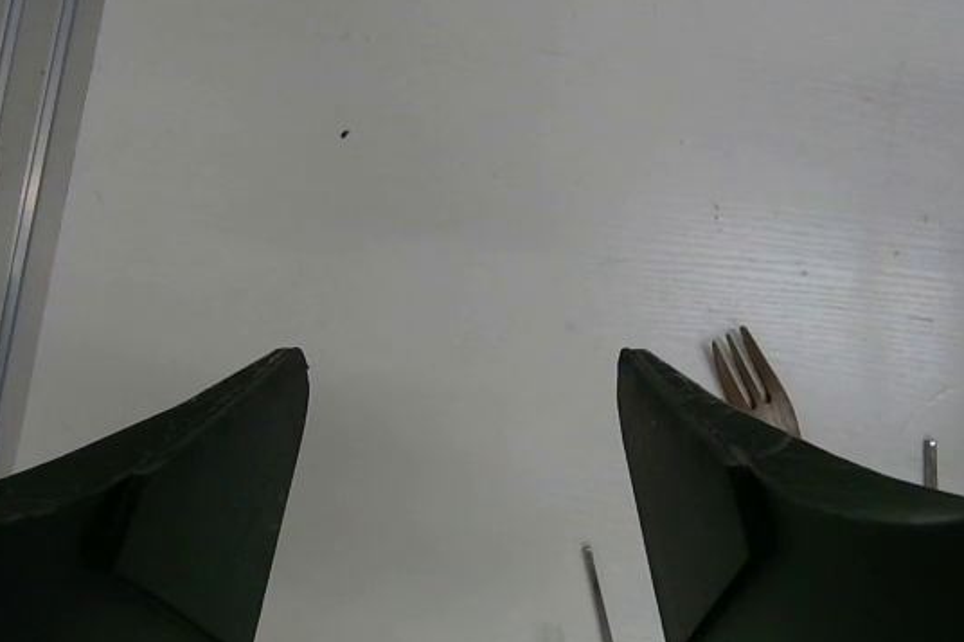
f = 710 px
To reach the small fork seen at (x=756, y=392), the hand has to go right.
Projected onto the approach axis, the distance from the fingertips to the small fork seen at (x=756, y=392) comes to 72mm.
